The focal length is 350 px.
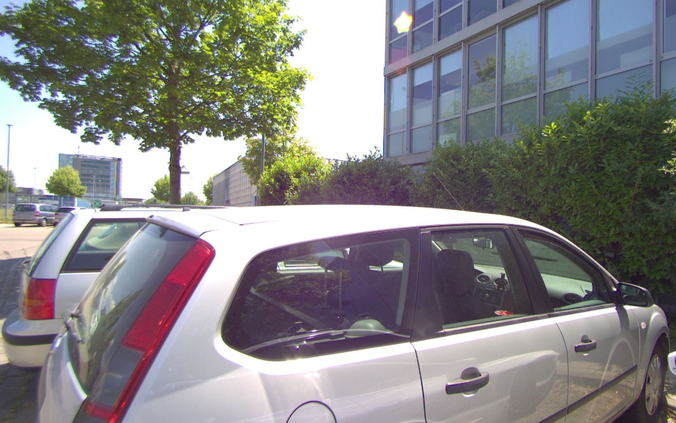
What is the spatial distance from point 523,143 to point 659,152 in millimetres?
1800

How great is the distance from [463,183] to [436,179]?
32.0 inches

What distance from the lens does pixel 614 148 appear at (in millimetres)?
4727

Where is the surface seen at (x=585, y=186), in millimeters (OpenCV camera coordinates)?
(3407, -334, 4833)

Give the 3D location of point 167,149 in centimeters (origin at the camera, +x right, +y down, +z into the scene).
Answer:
(-436, -153, 911)

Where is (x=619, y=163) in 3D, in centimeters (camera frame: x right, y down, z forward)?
(358, -59, 446)

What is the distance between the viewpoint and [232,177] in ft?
182

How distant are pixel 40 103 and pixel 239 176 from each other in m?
42.9

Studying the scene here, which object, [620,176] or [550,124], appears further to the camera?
[550,124]

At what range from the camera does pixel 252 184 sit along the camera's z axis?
20357 millimetres

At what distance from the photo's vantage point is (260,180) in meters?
13.4

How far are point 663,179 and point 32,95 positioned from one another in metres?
12.3

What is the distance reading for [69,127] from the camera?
9.54 metres

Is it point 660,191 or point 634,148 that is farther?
point 634,148

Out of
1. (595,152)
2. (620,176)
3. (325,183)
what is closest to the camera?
(620,176)

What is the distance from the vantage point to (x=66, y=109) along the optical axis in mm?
9083

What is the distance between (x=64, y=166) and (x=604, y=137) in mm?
89773

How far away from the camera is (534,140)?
5.75 m

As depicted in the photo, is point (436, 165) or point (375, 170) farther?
point (375, 170)

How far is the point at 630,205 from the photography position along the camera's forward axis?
449 centimetres

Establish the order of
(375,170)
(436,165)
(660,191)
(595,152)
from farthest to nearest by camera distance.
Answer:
(375,170), (436,165), (595,152), (660,191)

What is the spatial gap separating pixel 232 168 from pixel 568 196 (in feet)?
179

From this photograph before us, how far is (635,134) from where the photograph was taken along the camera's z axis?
4650mm
